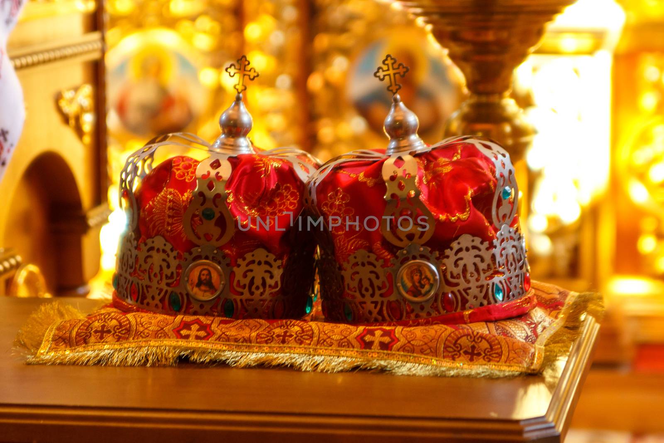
(1) Looking at this photo, what's the depth of the red velvet crown at (420, 229)? Roughly is fine. Tell me briefly.
Solution: About 1.3 metres.
(2) Looking at this photo, what's the depth of the metal filigree crown band at (418, 260)? Roughly is fine. Tell me briefly.
Solution: About 1.3 metres.
(3) Looking at this photo, what's the depth of pixel (56, 341)? Roughly is fine. Tell me briefly.
Solution: About 1.3 metres.
(4) Looking at this photo, what's the depth of the silver onion-shaped finial at (399, 112)? Roughly is fine. Tell me briefly.
Solution: About 1.4 metres.
(5) Looking at this photo, what's the depth of pixel (493, 49)? Roughly is fine. Tell me briefly.
Solution: About 1.7 metres.
(6) Looking at this photo, what's the depth of pixel (9, 354)? Roughly is fine. Tell me briefly.
Solution: About 1.3 metres.
